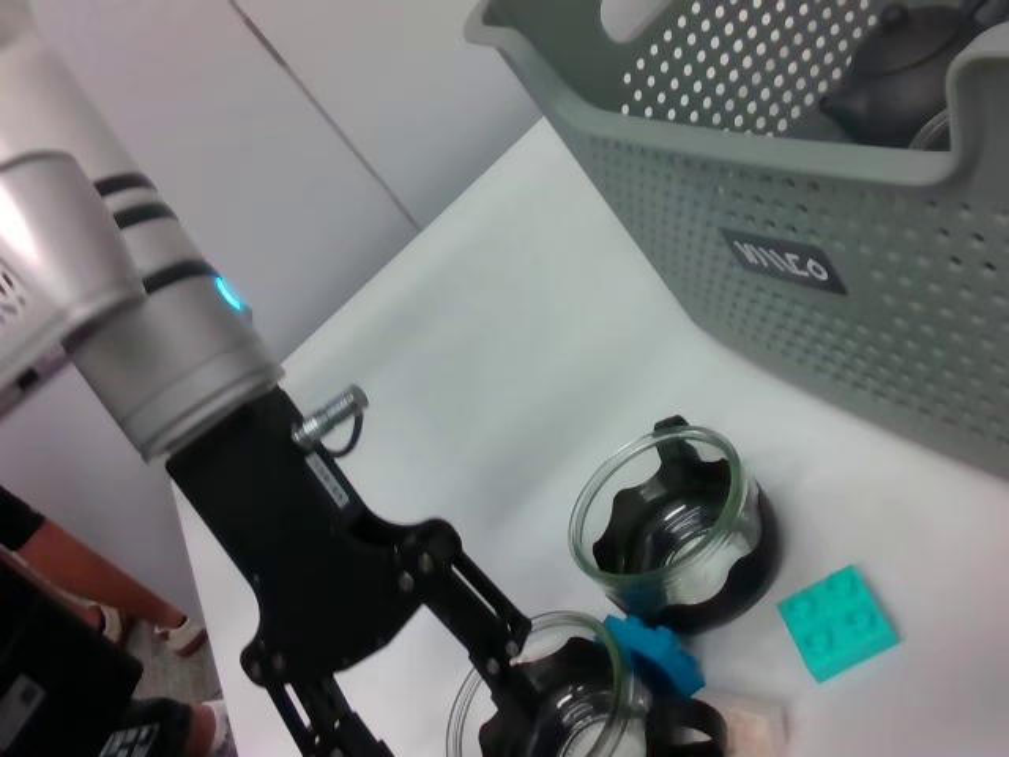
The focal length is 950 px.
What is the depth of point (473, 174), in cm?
86.9
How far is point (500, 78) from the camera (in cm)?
84.9
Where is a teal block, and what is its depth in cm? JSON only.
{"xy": [839, 626], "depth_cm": 33.3}
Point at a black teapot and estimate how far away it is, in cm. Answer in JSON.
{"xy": [888, 95], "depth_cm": 46.2}
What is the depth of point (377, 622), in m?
0.307
